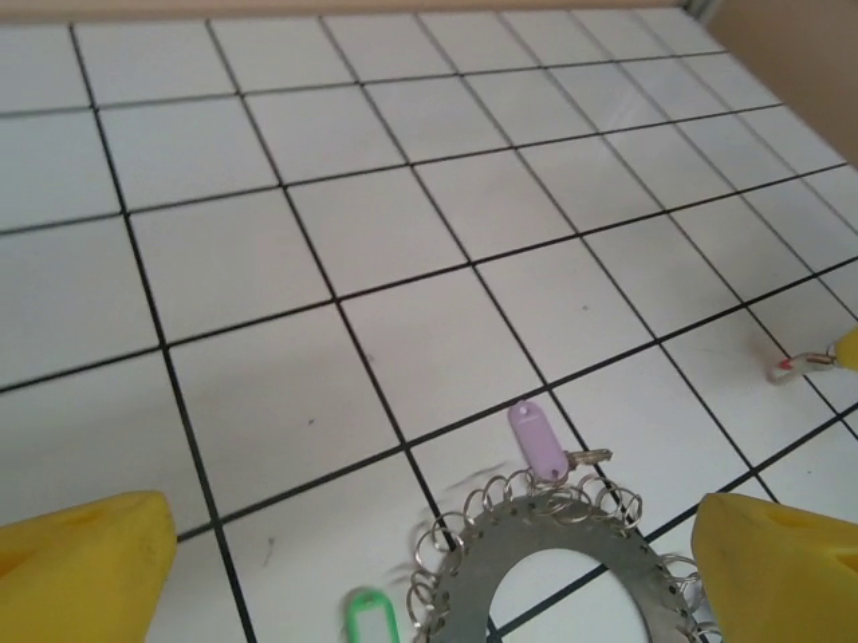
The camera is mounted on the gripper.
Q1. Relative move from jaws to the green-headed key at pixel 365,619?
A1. left 3 cm, down 15 cm and forward 8 cm

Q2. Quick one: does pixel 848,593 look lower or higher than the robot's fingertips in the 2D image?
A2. lower

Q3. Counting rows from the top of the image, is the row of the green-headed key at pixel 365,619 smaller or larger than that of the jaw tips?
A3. larger

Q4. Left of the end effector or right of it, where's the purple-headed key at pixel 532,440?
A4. right

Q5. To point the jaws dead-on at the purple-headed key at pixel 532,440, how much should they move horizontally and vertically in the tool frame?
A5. right 6 cm and down 12 cm

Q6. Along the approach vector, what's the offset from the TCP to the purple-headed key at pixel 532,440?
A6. 17 cm

